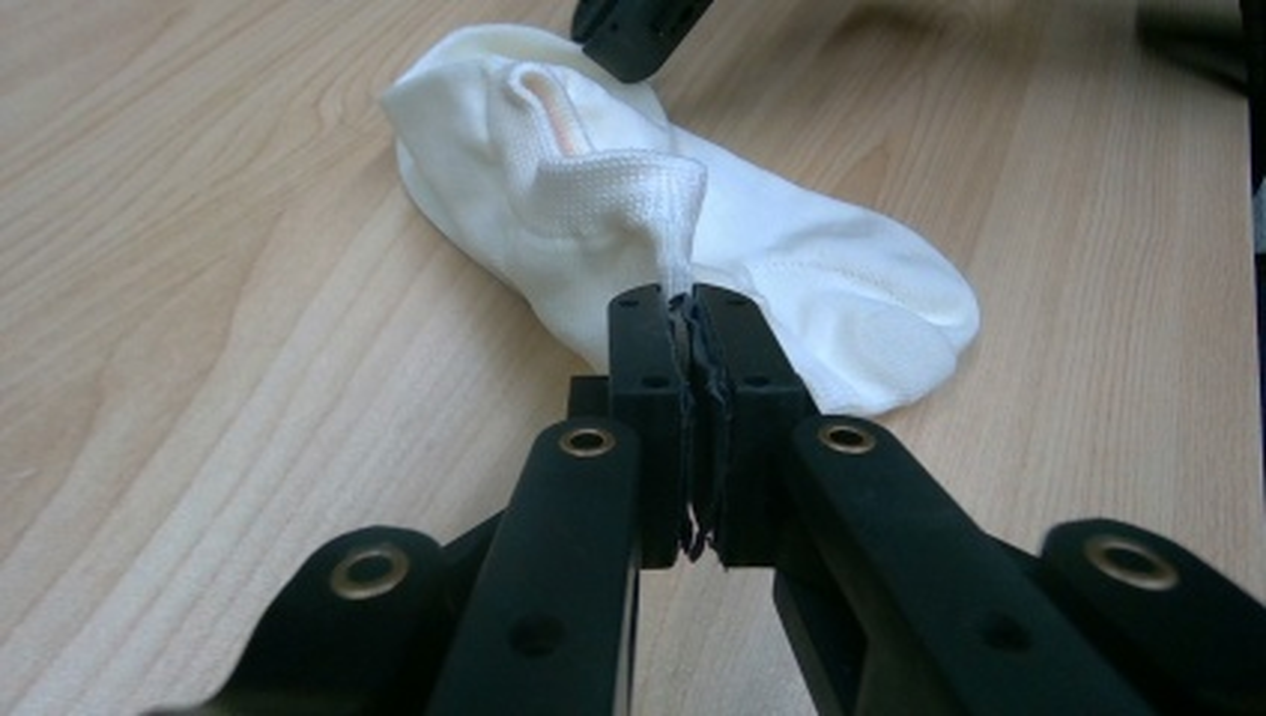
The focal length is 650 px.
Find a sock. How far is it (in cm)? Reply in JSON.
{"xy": [595, 201], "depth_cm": 12.2}
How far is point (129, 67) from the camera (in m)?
0.20
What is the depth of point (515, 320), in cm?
16.7
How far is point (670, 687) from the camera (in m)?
0.12
